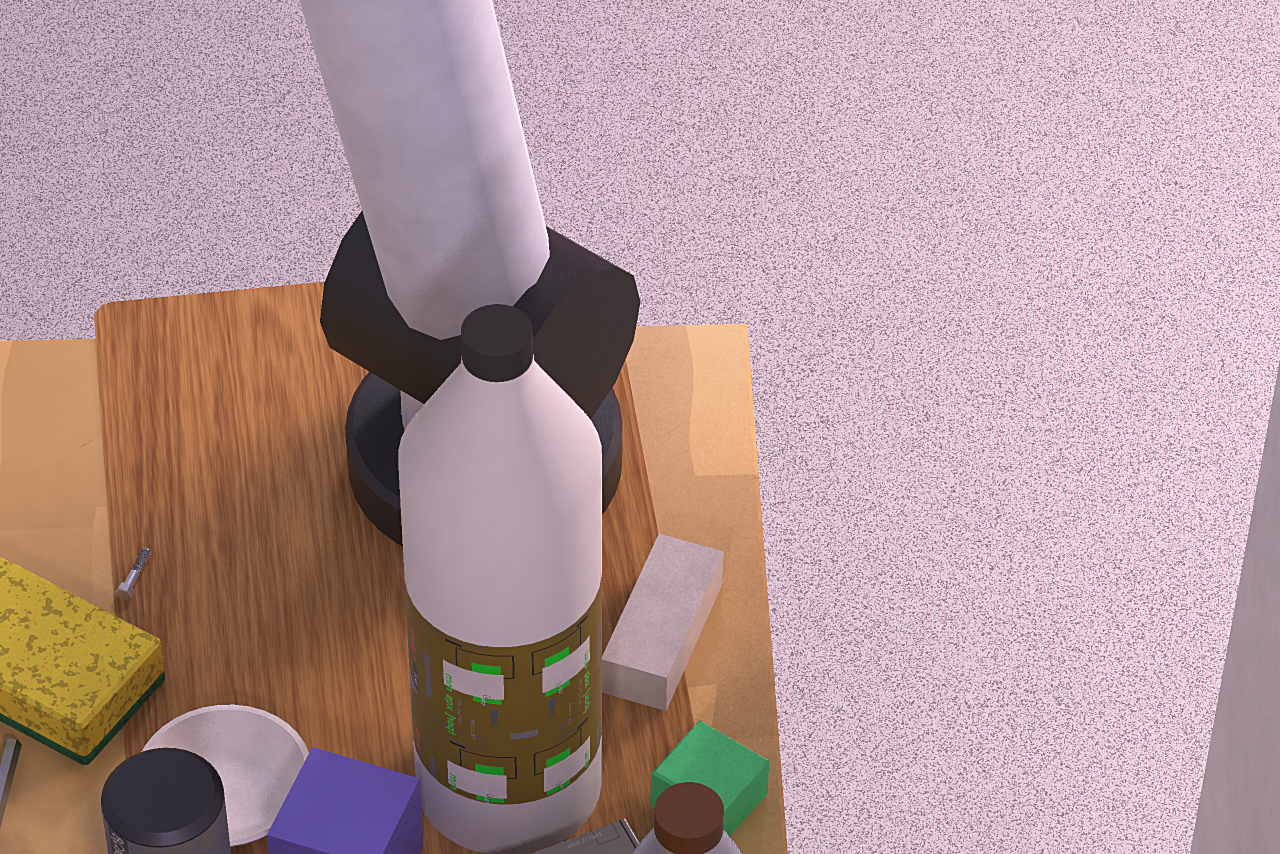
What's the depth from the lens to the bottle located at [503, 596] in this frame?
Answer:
1.77 m
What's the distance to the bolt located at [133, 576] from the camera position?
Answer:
2.01 m
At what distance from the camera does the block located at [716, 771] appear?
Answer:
1.91 m
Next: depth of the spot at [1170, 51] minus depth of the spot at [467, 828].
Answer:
1.43 m
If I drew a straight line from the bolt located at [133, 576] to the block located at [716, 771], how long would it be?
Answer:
0.32 m
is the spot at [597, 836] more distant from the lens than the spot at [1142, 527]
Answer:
Nope
